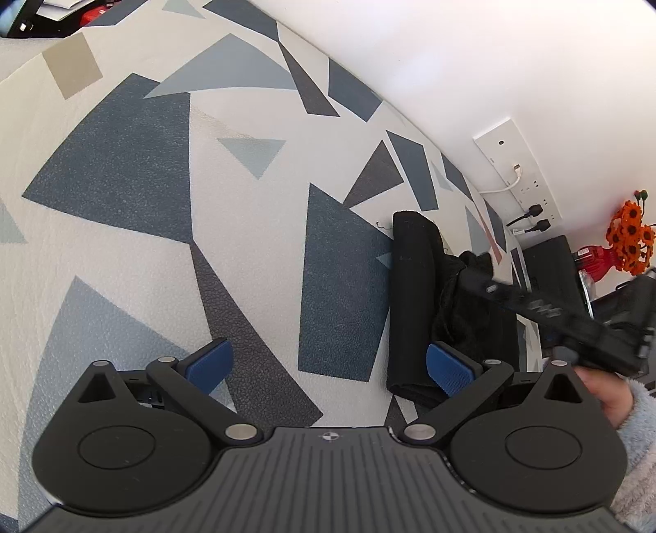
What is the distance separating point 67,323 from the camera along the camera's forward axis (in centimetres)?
10.5

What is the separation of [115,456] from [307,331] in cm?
15.4

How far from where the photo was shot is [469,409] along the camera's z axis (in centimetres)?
6.7

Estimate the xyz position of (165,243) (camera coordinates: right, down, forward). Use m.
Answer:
(-0.089, -0.016, 0.152)

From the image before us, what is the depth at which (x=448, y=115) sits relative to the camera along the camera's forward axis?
1.490 ft

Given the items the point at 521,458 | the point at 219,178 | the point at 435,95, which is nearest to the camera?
the point at 521,458

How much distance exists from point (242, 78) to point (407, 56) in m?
0.278

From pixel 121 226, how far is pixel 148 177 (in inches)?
1.48

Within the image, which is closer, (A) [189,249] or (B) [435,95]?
(A) [189,249]

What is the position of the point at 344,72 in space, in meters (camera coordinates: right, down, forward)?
(0.023, -0.286, 0.376)

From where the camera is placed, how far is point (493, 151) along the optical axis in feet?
1.661

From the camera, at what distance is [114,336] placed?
12.0 cm

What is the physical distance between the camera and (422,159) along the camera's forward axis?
432mm

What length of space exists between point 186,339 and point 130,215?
0.076 meters

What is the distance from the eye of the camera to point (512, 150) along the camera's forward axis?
49.5 centimetres

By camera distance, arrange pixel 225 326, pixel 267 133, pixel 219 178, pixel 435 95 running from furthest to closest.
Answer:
1. pixel 435 95
2. pixel 267 133
3. pixel 219 178
4. pixel 225 326

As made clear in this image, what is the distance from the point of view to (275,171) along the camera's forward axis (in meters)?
0.223

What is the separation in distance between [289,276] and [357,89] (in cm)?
32.1

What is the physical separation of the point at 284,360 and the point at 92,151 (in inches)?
6.95

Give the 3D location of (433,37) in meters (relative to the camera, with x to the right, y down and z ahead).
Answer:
(0.154, -0.343, 0.334)

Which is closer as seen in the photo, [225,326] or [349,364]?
[225,326]

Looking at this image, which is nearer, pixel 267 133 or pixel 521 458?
pixel 521 458

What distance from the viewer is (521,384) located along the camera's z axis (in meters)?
0.081
